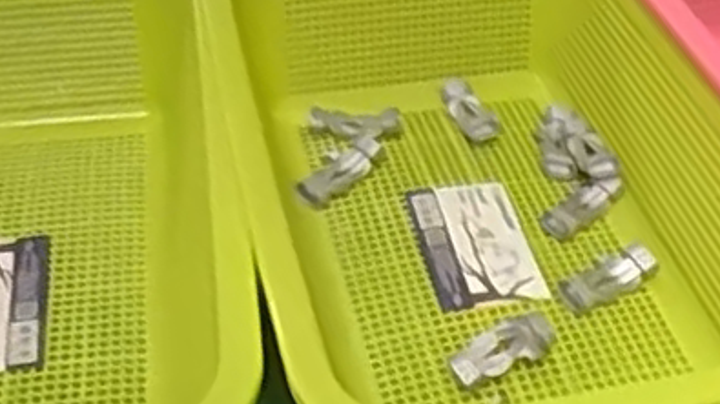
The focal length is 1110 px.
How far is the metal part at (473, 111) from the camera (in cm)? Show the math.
Edge pixels: (444, 81), (495, 139)
True span ≈ 3.6 cm
Span in the image = sqrt((495 - 444)^2 + (139 - 81)^2) = 77 px
Depth = focal length * true span / span in the image = 1110 * 3.6 / 77 = 51.9 cm
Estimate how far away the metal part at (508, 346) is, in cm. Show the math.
Edge pixels: (449, 369), (552, 327)
True span ≈ 4.1 cm
Span in the image = sqrt((552 - 449)^2 + (369 - 327)^2) = 111 px
Depth = focal length * true span / span in the image = 1110 * 4.1 / 111 = 41.0 cm
